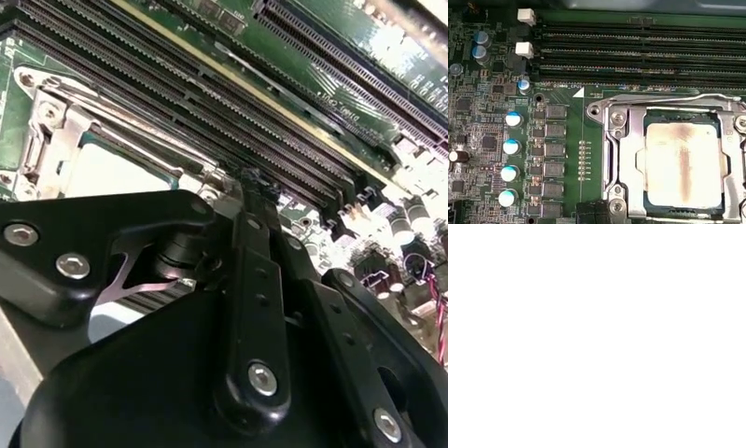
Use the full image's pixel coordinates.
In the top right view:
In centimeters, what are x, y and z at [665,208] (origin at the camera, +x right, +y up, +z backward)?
(3.5, -5.0, -16.8)

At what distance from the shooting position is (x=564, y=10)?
7.36 inches

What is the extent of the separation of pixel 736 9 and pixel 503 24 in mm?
141

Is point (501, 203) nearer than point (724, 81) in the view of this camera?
Yes

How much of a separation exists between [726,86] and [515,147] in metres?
0.123

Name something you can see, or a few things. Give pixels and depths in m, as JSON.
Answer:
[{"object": "silvery cpu cover", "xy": [621, 156], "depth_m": 0.169}]

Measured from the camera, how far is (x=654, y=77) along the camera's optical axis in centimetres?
18.2

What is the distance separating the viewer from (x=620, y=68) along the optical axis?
184 millimetres

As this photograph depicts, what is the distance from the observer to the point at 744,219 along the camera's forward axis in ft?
0.552

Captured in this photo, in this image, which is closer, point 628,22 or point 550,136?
point 550,136

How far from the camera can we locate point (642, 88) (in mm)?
182

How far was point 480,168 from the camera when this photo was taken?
16.7cm

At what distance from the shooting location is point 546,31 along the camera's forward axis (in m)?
0.180

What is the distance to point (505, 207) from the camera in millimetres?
165

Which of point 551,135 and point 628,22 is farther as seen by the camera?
point 628,22

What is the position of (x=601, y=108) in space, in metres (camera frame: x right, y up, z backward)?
(0.002, 0.002, -0.177)

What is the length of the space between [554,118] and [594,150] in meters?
0.028

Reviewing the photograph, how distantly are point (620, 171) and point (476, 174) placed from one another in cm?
7.7
